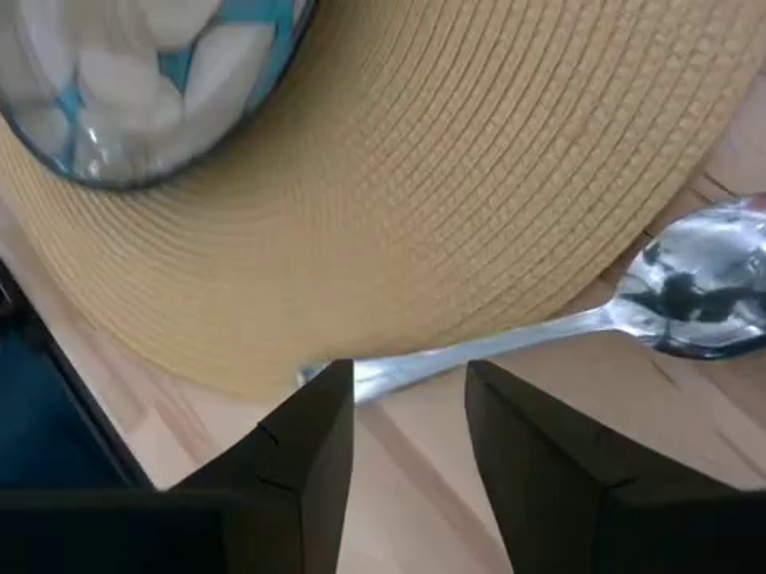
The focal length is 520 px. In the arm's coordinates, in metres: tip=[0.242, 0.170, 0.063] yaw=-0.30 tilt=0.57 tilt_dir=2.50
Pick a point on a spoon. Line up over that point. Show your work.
Spoon: pixel (741, 287)
Going straight down, the gripper lands at: (506, 318)
Error right in the picture ~ 0.061 m
Error up in the picture ~ 0.017 m
Picture right, in the arm's axes = (cos(yaw), sin(yaw)) = (cos(-0.30), sin(-0.30)) = (0.955, -0.296)
Picture up, in the arm's axes = (-sin(yaw), cos(yaw)) = (0.296, 0.955)
Move = error right * picture right + error up * picture up = 0.061 * (0.955, -0.296) + 0.017 * (0.296, 0.955) = (0.063, -0.002) m
Target = tip + move = (0.242, 0.170) + (0.063, -0.002) = (0.305, 0.168) m
Length of the move = sqrt(0.063**2 + (-0.002)**2) = 0.063 m
Already lined up (within 0.02 m)? 0.063 >= 0.02, so no
